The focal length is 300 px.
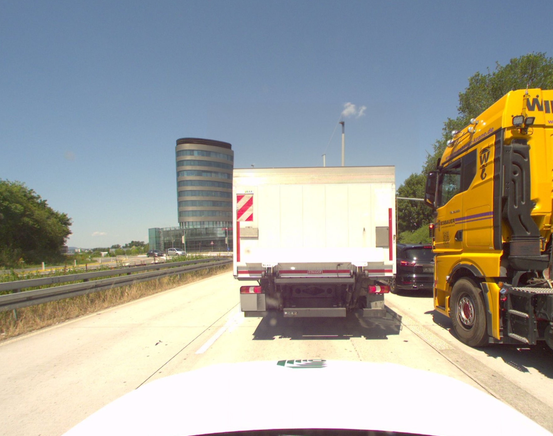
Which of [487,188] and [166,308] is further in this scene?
[166,308]

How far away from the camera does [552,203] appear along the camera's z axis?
147 inches

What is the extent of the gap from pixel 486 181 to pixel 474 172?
331 millimetres

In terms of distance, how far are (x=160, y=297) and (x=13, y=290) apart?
364cm

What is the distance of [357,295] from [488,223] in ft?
7.54

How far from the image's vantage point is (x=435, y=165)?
5825 millimetres

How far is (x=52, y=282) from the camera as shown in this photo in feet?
24.1

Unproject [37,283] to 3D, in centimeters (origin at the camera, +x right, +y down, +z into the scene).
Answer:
(-529, 147, 702)

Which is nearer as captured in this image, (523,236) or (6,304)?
(523,236)

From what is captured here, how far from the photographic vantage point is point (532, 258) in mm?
3691

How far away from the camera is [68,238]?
2516 inches

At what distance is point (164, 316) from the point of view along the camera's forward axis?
688 cm

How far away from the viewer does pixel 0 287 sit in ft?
20.5

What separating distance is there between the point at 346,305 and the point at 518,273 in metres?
2.41

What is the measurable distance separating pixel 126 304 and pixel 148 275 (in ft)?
8.56

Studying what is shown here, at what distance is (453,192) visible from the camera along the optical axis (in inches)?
208

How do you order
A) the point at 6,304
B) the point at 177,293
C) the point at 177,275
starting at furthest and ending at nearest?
the point at 177,275
the point at 177,293
the point at 6,304

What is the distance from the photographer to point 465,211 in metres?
4.55

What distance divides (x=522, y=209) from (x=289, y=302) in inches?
143

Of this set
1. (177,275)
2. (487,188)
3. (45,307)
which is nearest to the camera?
(487,188)

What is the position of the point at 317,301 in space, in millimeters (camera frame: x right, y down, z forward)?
(740, 1474, 5212)

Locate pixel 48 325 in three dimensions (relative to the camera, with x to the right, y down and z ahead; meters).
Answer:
(-4.63, 2.19, 6.33)

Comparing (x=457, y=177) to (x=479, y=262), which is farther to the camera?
(x=457, y=177)
